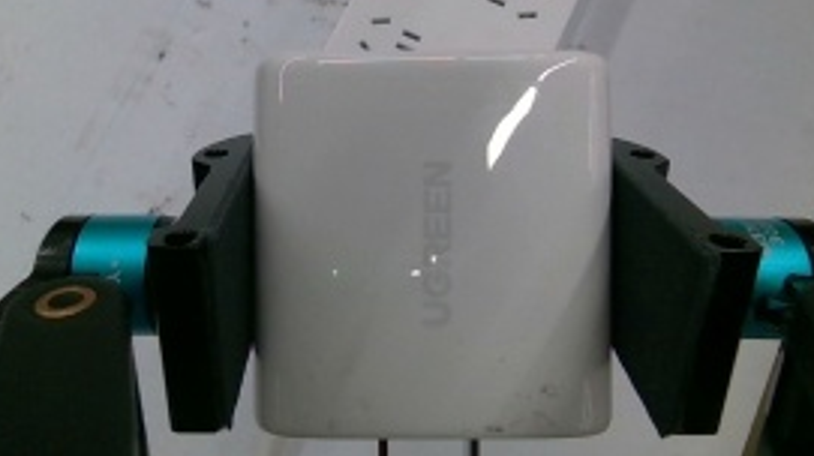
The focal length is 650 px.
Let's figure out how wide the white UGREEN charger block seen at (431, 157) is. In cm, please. 4.8cm
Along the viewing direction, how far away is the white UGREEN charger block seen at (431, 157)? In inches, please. 3.5in
